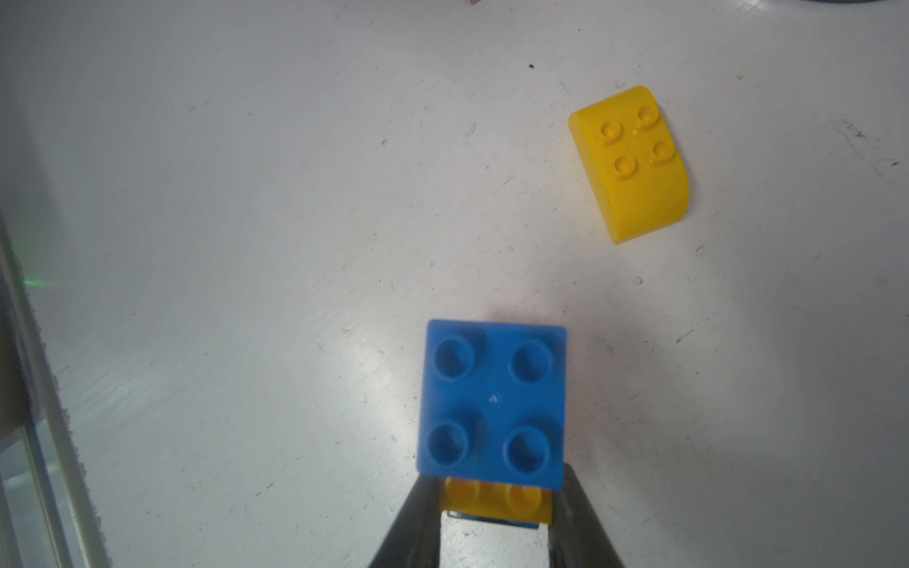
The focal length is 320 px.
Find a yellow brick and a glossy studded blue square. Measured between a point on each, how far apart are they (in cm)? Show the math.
Yellow brick: pixel (626, 146), depth ≈ 13.1 cm
Glossy studded blue square: pixel (494, 369), depth ≈ 6.9 cm
Offset across the image ≈ 9.3 cm
Depth offset = 13.1 − 6.9 = 6.2 cm
Distance = √(offset across the image² + depth offset²) = √(9.3² + 6.2²) = 11.2 cm
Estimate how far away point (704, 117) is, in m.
0.147
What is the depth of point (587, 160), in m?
0.142
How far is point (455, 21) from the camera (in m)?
0.174
